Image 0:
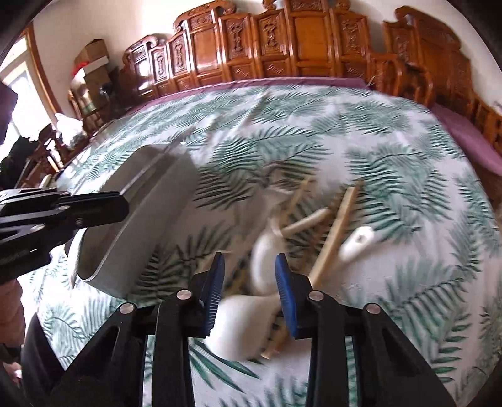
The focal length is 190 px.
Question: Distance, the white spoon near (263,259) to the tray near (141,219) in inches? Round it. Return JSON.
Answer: {"value_in": 5}

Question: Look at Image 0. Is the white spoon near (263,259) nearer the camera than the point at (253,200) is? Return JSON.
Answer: {"value": true}

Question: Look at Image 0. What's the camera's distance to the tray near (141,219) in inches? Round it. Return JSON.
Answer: {"value_in": 7}

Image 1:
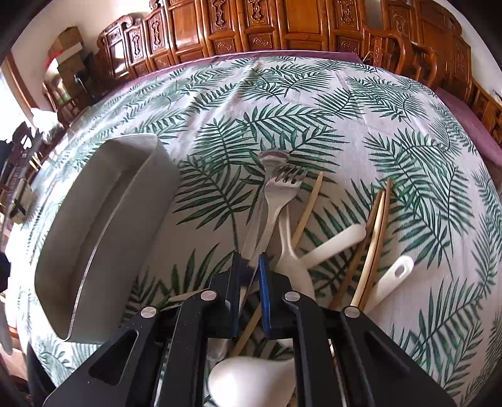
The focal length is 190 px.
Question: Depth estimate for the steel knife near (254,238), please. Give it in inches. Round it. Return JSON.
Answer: {"value_in": 6}

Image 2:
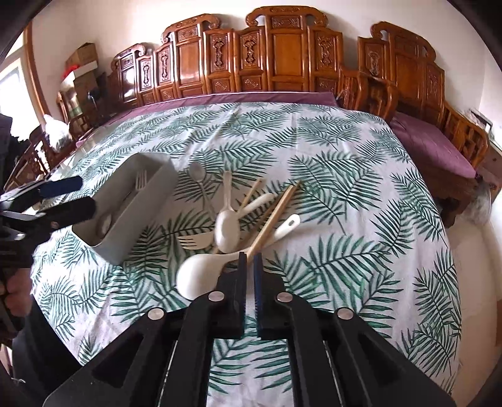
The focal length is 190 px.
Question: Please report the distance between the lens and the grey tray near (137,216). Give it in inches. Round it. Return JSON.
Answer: {"value_in": 10}

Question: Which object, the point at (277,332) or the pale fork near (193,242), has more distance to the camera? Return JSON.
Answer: {"value": "pale fork near (193,242)"}

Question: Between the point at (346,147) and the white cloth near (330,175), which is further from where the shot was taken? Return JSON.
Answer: {"value": "point at (346,147)"}

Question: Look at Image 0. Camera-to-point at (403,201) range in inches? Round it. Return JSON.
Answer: {"value_in": 7}

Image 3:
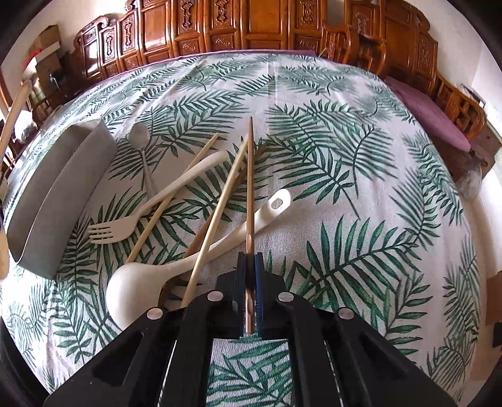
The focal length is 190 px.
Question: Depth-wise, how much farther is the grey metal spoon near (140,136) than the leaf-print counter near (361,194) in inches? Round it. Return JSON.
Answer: {"value_in": 2}

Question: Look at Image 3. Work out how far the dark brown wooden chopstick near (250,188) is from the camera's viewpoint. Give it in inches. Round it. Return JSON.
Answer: {"value_in": 6}

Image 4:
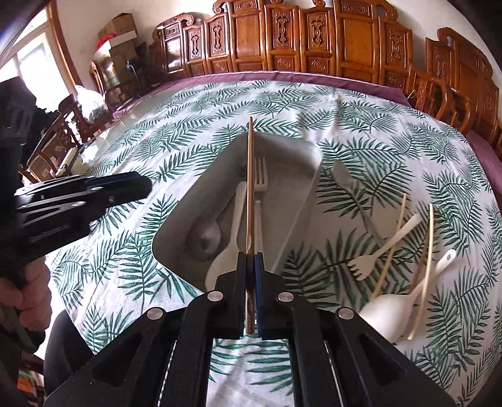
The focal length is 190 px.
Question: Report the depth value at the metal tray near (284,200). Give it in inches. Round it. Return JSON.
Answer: {"value_in": 9}

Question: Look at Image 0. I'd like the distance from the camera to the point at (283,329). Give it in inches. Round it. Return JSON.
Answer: {"value_in": 5}

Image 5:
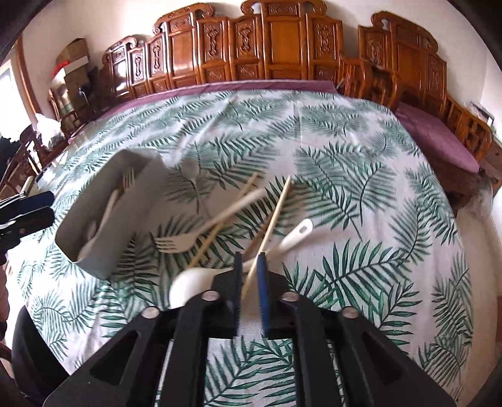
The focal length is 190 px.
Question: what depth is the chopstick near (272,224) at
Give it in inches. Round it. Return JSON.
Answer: {"value_in": 8}

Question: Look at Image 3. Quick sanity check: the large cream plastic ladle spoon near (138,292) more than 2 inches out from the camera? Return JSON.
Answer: {"value": true}

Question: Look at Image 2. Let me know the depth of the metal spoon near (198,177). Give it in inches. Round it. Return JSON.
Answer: {"value_in": 13}

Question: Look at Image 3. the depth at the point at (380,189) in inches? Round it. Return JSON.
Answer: {"value_in": 6}

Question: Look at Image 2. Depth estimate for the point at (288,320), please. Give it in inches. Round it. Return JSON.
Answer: {"value_in": 3}

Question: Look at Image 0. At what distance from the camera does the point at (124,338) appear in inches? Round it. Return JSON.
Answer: {"value_in": 2}

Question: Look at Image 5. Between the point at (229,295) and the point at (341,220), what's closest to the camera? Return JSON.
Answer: {"value": "point at (229,295)"}

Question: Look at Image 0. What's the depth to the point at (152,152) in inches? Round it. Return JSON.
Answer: {"value_in": 10}

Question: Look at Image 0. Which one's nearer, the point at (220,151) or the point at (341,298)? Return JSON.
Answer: {"value": "point at (341,298)"}

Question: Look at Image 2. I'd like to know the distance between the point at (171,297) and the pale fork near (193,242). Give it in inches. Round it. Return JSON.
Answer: {"value_in": 3}

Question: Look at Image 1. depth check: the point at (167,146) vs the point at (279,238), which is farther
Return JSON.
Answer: {"value": "point at (167,146)"}

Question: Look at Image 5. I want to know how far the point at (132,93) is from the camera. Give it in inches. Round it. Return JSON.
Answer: {"value_in": 47}

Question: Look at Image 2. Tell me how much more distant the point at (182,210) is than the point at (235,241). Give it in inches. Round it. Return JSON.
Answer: {"value_in": 2}

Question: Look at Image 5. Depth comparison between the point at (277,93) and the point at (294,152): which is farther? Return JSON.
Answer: {"value": "point at (277,93)"}

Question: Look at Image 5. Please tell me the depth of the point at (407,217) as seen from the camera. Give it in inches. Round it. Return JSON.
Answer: {"value_in": 8}

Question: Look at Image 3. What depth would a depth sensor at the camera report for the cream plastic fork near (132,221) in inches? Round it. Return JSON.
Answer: {"value_in": 6}

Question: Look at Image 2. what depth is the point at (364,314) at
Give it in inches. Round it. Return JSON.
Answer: {"value_in": 6}

